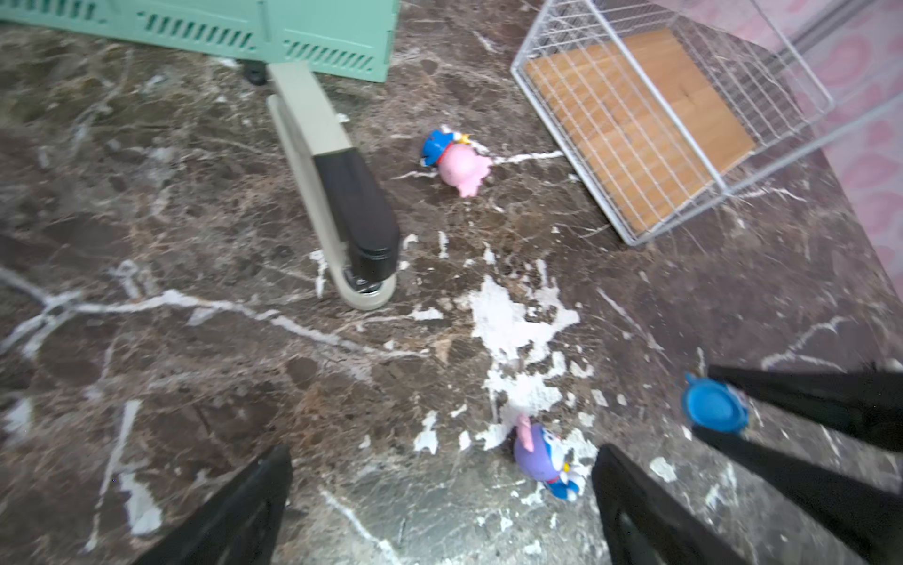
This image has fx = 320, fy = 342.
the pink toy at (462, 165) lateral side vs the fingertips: right
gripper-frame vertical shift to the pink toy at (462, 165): 2.1 inches up
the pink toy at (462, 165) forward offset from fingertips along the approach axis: 6.9 inches
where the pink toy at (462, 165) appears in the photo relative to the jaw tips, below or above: above
